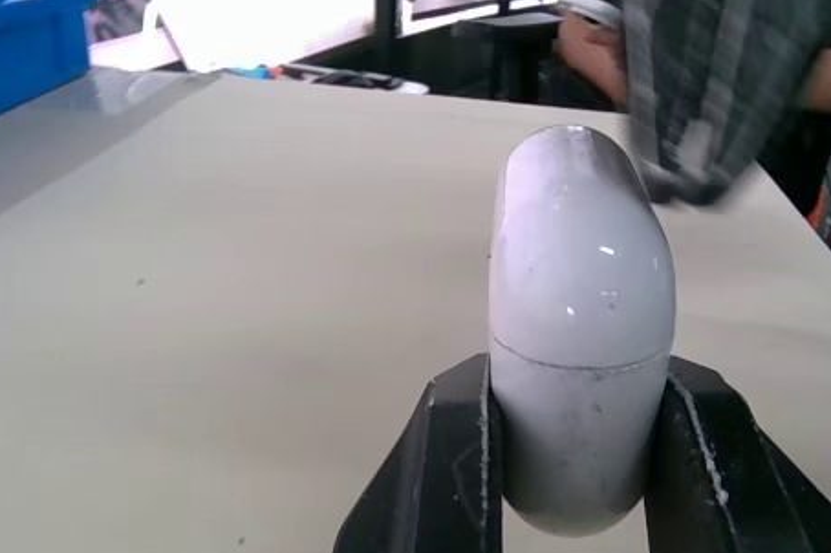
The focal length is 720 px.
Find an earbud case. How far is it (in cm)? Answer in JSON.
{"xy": [579, 314], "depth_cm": 7.1}
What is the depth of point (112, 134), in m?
0.428
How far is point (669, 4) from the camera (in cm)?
7.2
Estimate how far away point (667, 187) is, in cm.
7.3
